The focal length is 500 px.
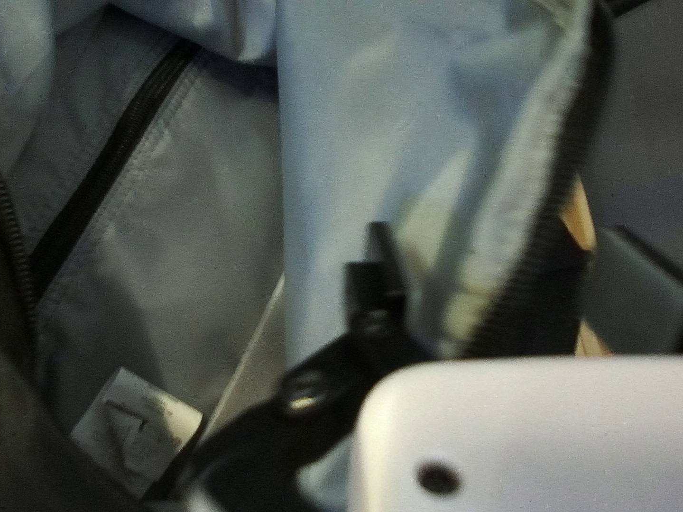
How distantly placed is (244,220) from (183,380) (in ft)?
0.294

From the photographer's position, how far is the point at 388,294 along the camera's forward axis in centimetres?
11.7

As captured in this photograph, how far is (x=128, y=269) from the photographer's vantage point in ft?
0.757

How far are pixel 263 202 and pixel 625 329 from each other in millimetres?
186

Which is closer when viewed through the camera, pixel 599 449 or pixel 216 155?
pixel 599 449

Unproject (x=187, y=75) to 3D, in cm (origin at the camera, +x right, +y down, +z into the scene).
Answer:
(-8.2, -9.7, 25.9)

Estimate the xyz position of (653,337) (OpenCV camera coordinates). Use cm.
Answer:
(7.9, 2.1, 13.5)

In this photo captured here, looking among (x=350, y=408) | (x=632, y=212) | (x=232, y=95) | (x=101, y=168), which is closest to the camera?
(x=350, y=408)

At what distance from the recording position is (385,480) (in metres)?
0.067

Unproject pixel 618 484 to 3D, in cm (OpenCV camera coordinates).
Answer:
(3.4, 2.8, 6.6)

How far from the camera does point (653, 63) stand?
2.014 feet

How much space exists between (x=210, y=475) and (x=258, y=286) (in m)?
0.188

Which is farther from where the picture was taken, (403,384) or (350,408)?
(350,408)

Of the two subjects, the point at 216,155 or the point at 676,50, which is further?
the point at 676,50

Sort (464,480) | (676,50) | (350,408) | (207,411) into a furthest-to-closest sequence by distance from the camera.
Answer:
1. (676,50)
2. (207,411)
3. (350,408)
4. (464,480)

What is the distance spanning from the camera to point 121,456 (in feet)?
0.712

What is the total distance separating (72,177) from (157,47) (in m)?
0.085

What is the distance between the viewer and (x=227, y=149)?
268 mm

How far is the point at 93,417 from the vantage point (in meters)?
0.212

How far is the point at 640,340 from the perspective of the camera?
0.459 ft

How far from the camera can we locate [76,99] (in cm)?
22.4

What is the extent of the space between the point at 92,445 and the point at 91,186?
0.117 meters

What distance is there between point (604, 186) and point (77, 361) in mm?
660
